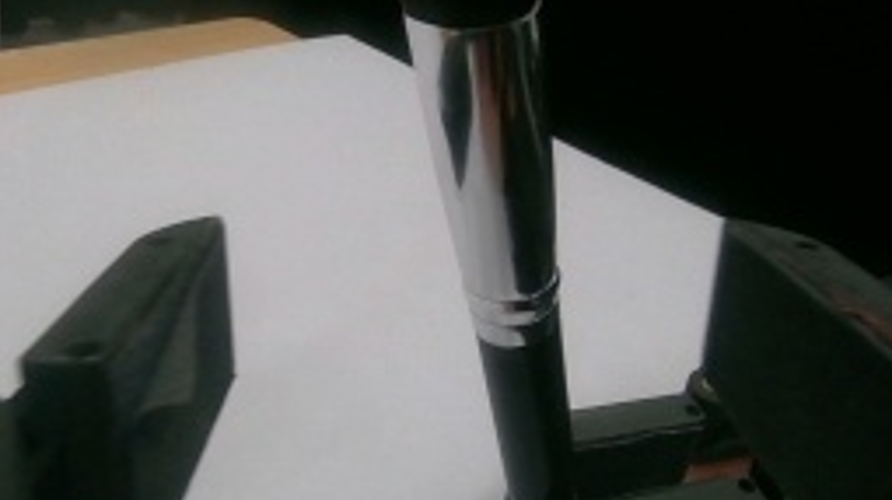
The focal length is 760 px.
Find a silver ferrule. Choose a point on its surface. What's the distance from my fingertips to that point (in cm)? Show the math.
Where the fingertips would meet: pixel (469, 279), depth ≈ 11.2 cm
Silver ferrule: pixel (477, 64), depth ≈ 7.2 cm
Forward = object depth − fingertip depth = 7.2 − 11.2 = -4.0 cm
Right of the fingertips ≈ -0.3 cm
Down from the fingertips ≈ -2.3 cm
Straight-line distance = √(forward² + right² + down²) = √((-4.0)² + (-0.3)² + (-2.3)²) = 4.6 cm
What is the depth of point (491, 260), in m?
0.089
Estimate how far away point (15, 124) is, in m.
0.392
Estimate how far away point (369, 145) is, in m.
0.468
